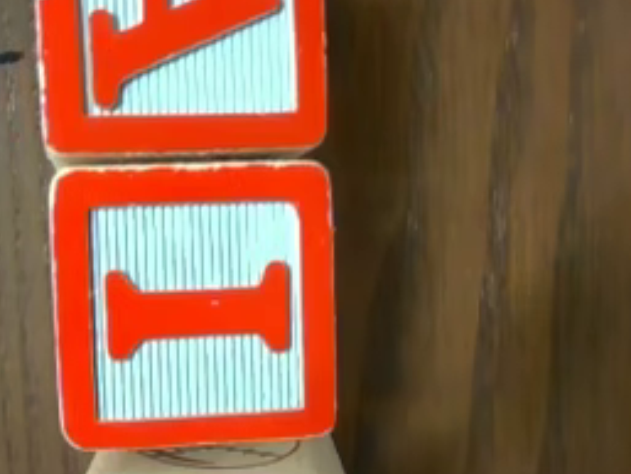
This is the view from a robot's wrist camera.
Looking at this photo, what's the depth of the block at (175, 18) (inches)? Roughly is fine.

about 3 inches

